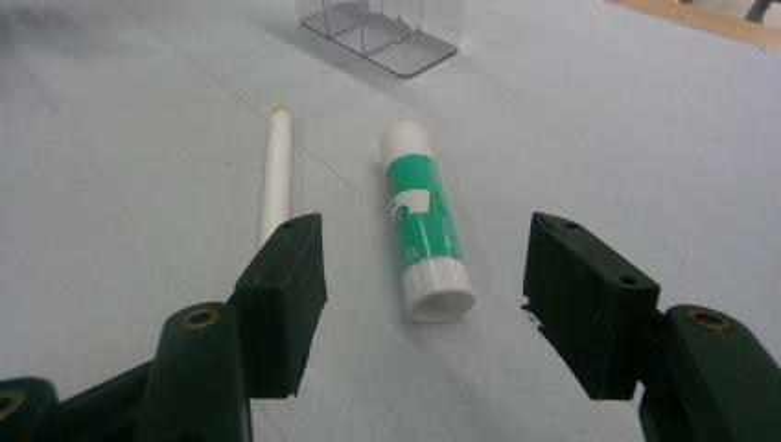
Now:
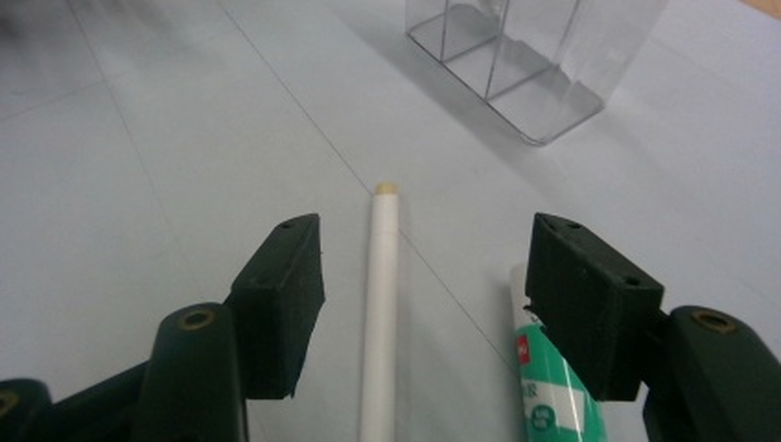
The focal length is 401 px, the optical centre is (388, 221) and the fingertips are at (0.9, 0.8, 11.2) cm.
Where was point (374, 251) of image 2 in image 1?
[269, 148]
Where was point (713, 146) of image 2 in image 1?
[541, 68]
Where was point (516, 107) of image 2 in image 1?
[388, 58]
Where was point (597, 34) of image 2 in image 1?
out of view
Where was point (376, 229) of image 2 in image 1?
[271, 134]
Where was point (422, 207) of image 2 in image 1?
[313, 125]
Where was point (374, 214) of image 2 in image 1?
[270, 126]
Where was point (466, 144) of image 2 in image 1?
[351, 85]
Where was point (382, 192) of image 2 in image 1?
[276, 111]
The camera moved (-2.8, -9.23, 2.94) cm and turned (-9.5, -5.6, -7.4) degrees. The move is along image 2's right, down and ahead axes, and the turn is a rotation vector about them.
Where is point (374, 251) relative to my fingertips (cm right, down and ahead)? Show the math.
Match in image 1: (269, 148)
Lens distortion: small
Without the rotation = (269, 148) rotated by (9.5, 5.6, 7.4) degrees = (321, 66)
Shift in y = 66 - 251 = -185 px
Pixels from centre = 66 - 221 = -155 px
Depth = (focal length * move down - pixels from centre * move ahead) / shift = (401 * (-9.23) - (-155) * 2.94) / (-185) = (-3701.23 - (-455.7)) / (-185) = -3245.53 / (-185) = 17.5 cm
Right of the camera = (x - centre x) * depth / focal length = (374 - 388) * 17.5 / 401 = -0.6 cm
Down from the camera = (y - centre y) * depth / focal length = (251 - 221) * 17.5 / 401 = 1.3 cm
From the fingertips = (right, down, depth) - fingertips = (-0.6, 1.3, 17.5) - (0.9, 0.8, 11.2) = (-1.5, 0.5, 6.3) cm
Between the fingers? no
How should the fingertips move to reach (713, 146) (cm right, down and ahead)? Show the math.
Match in image 1: (541, 68)
Lens distortion: small
Without the rotation = (541, 68) rotated by (9.5, 5.6, 7.4) degrees = (628, 3)
Shift in y = 3 - 146 = -143 px
Pixels from centre = 3 - 221 = -218 px
Depth = (focal length * move down - pixels from centre * move ahead) / shift = (401 * (-9.23) - (-218) * 2.94) / (-143) = (-3701.23 - (-640.92)) / (-143) = -3060.31 / (-143) = 21.4 cm
Right of the camera: about 17.5 cm
Down from the camera: about -4.1 cm
From the fingertips = (right, down, depth) - fingertips = (17.5, -4.1, 21.4) - (0.9, 0.8, 11.2) = (16.6, -4.9, 10.2) cm
Between the fingers? no
